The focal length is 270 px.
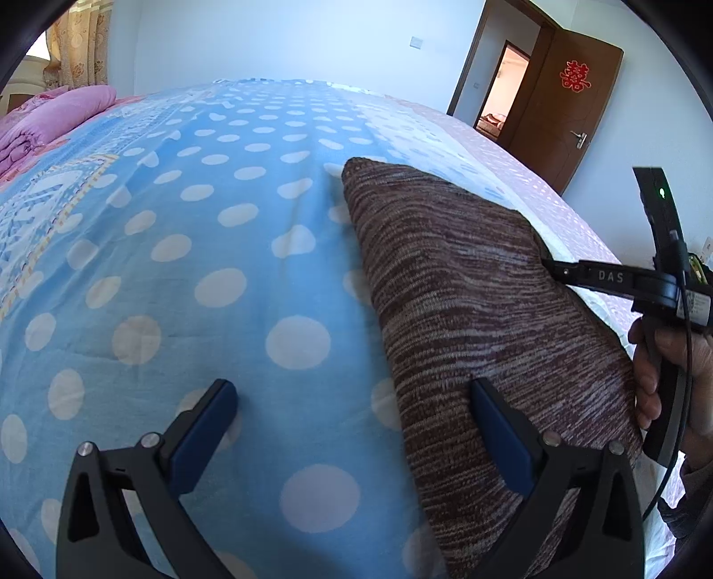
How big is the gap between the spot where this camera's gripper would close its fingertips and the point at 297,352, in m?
0.028

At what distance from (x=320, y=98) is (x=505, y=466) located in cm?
79.7

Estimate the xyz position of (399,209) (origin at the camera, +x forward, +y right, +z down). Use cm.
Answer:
(16.6, 3.3, -6.0)

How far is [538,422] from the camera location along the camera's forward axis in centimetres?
11.5

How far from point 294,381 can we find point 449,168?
396mm

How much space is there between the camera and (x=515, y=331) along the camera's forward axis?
0.146 m

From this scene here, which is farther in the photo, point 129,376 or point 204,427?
point 129,376

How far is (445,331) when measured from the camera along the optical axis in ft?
0.395

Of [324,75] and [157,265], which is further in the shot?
[324,75]

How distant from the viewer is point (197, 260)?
0.154m

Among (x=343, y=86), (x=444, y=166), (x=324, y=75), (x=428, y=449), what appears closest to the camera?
(x=428, y=449)

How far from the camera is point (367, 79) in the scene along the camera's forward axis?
1474 millimetres

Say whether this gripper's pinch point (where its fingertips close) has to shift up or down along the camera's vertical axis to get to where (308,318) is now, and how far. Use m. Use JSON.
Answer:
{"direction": "up", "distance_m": 0.027}

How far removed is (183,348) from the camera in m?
0.119

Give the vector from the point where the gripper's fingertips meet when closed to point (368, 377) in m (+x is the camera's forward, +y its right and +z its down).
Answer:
(0.001, 0.010, 0.002)

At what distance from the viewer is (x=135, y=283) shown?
0.132 meters

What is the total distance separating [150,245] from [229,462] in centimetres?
15.5

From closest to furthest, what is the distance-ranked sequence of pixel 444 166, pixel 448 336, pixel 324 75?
1. pixel 448 336
2. pixel 444 166
3. pixel 324 75

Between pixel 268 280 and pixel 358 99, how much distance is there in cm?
80.5

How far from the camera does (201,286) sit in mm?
144

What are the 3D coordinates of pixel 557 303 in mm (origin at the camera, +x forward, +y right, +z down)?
(175, 171, 0)

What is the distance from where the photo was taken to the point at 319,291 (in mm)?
161

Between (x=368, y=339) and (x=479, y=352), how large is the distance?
0.059 metres

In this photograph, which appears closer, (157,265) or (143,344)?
(143,344)

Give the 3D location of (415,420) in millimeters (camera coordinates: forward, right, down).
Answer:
(105, 28, 49)

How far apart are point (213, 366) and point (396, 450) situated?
94 millimetres

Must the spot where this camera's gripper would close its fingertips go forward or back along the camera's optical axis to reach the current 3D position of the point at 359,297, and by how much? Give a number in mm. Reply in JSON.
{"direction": "forward", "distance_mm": 31}
